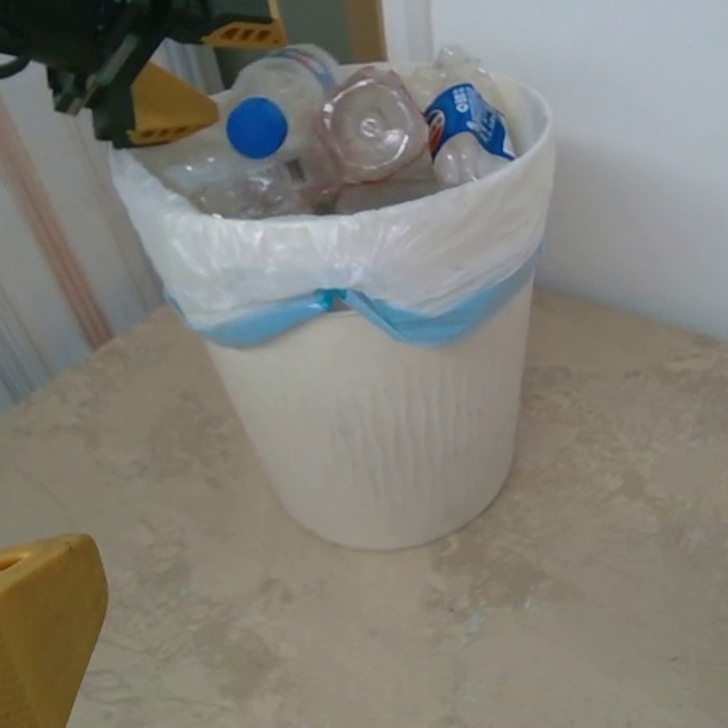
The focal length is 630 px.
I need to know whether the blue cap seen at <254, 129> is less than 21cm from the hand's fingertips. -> No
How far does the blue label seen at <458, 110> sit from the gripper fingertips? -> The gap is 351mm.
